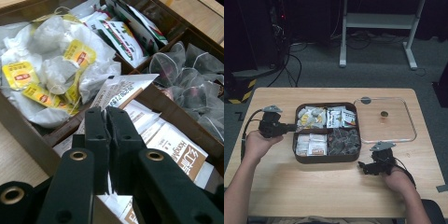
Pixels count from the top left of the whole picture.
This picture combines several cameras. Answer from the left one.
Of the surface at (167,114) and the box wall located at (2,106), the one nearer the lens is the box wall located at (2,106).
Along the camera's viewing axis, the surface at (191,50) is 282 mm out.
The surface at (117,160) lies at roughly 79 mm from the camera.
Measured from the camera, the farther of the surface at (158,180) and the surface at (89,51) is the surface at (89,51).
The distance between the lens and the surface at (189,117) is 211 mm.
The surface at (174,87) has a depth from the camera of 240 mm.
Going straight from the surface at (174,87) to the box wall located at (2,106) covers 183 mm.
